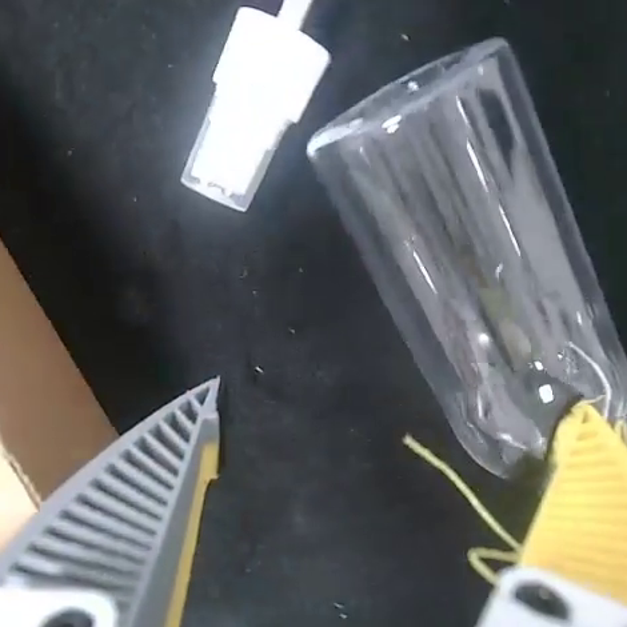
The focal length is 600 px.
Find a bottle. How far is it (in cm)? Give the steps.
Location: (479, 254)
Endpoints: (384, 304), (577, 228)
Apparent span = sqrt((577 - 384)**2 + (304 - 228)**2) = 207 px
Physical span ~ 5.3 cm
Distance = focal length * physical span / apparent span = 600 * 5.3 / 207 = 15.4 cm
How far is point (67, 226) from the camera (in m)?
0.170
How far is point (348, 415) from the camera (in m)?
0.169
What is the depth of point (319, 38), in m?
0.158
